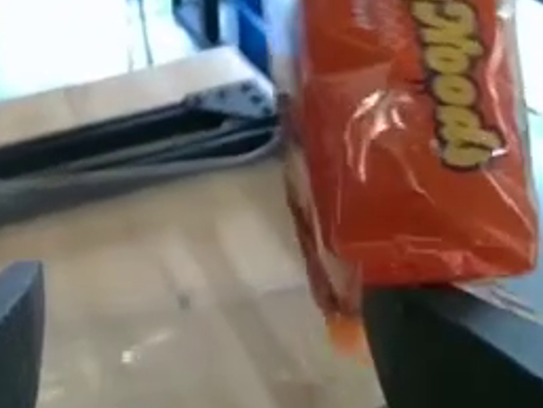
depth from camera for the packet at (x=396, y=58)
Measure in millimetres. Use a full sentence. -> Looking through the camera, the packet at (x=396, y=58) is about 97 mm away.
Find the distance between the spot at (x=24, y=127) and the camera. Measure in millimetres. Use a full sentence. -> Measured from the camera, the spot at (x=24, y=127) is 529 mm away.
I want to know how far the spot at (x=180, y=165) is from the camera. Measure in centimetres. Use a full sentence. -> Along the camera's viewing axis, the spot at (x=180, y=165) is 49.8 cm out.
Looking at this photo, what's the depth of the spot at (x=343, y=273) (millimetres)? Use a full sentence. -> The estimated depth of the spot at (x=343, y=273) from the camera is 98 mm.
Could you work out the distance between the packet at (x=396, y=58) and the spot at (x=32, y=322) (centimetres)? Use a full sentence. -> The distance of the packet at (x=396, y=58) from the spot at (x=32, y=322) is about 6.1 cm.
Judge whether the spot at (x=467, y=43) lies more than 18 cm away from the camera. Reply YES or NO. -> NO
